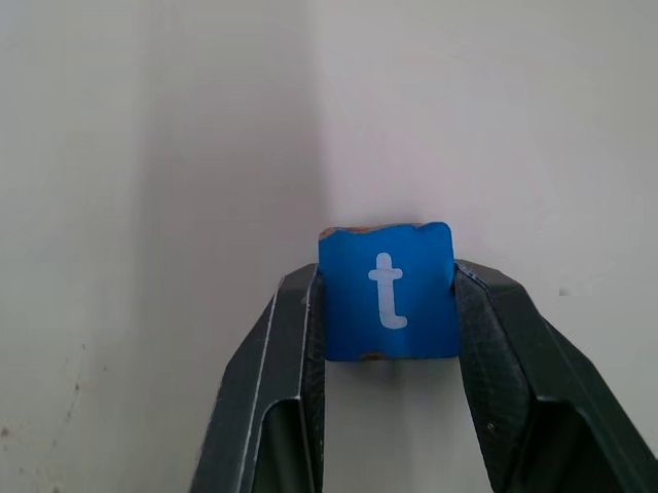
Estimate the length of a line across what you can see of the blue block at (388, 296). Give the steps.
Actual size ≈ 3.1 cm
Edges: (384, 227), (392, 357)
Apparent size = √((392 - 384)² + (357 - 227)²) = 130 px
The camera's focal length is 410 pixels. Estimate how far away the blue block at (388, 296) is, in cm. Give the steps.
Distance from the camera = focal length × actual size / apparent size = 410 × 3.1 / 130 = 9.8 cm
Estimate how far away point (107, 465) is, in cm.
9.8
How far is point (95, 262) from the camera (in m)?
0.11
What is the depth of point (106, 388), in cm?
10.3
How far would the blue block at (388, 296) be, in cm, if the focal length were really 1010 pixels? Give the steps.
Distance from the camera = focal length × actual size / apparent size = 1010 × 3.1 / 130 = 24.1 cm
